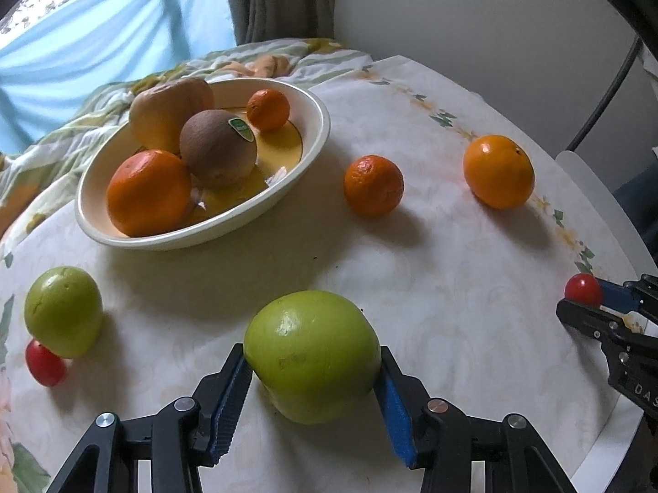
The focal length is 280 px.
**How wide do my fingers need to spread to hold the large green apple at x=310, y=345? Roughly is fine. Spell it out.**
forty-two millimetres

**Roughly how far is the large green apple at x=310, y=345 from the kiwi at x=221, y=155 in the actual scene? Roughly is fine. Spell it out.**
one hundred twenty-two millimetres

